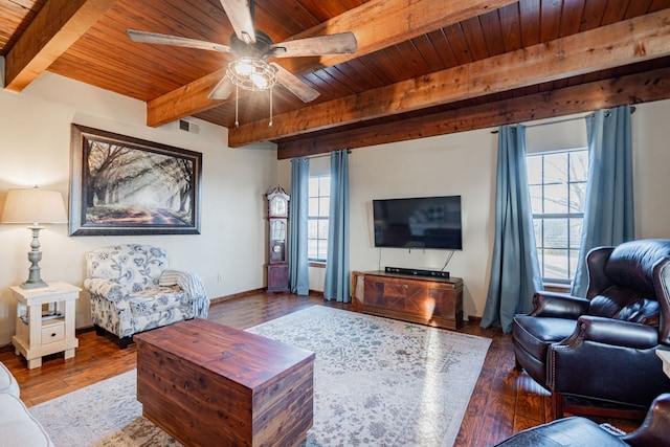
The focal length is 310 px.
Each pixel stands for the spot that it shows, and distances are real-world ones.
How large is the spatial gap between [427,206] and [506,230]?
982 millimetres

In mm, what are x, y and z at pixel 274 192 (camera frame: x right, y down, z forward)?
(-1045, -545, 5297)

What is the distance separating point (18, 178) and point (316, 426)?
11.8ft

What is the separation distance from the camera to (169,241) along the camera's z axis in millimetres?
4145

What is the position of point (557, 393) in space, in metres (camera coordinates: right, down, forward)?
(1.36, 1.04, 1.87)

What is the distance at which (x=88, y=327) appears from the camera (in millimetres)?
3418

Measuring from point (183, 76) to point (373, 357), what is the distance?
134 inches

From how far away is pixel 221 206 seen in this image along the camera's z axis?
4824mm

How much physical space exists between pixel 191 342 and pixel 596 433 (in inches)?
77.3

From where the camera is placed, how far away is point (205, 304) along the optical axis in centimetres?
351

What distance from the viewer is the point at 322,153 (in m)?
5.20

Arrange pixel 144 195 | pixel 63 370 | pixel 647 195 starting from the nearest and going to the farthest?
pixel 63 370 < pixel 647 195 < pixel 144 195

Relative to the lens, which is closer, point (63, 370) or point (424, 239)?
point (63, 370)

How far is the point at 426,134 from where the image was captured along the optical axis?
13.9ft

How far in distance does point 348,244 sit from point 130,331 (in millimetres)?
3004

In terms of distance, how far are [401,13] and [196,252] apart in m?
3.92

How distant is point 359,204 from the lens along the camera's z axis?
15.9 ft

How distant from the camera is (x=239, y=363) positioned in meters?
1.58

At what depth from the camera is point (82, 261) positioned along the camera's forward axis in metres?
3.38

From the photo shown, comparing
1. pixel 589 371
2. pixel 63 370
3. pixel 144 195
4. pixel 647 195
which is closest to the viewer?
pixel 589 371

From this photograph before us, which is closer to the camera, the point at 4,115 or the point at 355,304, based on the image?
the point at 4,115

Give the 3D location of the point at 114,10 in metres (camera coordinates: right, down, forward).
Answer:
(-1.58, -1.53, 2.19)

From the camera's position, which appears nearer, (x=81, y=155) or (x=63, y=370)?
(x=63, y=370)
